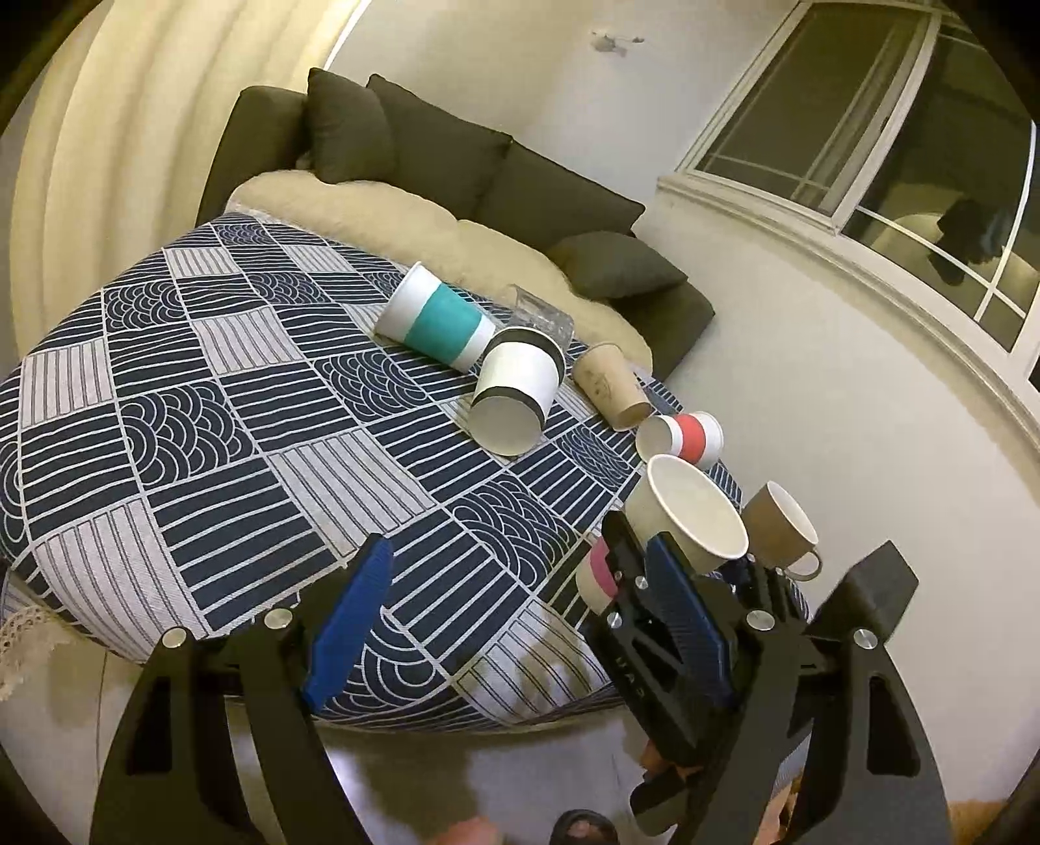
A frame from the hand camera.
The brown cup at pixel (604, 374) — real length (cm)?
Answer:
10.2
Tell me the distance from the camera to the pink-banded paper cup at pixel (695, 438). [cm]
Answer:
41.9
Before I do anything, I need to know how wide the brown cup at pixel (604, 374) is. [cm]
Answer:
5.6
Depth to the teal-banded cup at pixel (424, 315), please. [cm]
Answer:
31.3
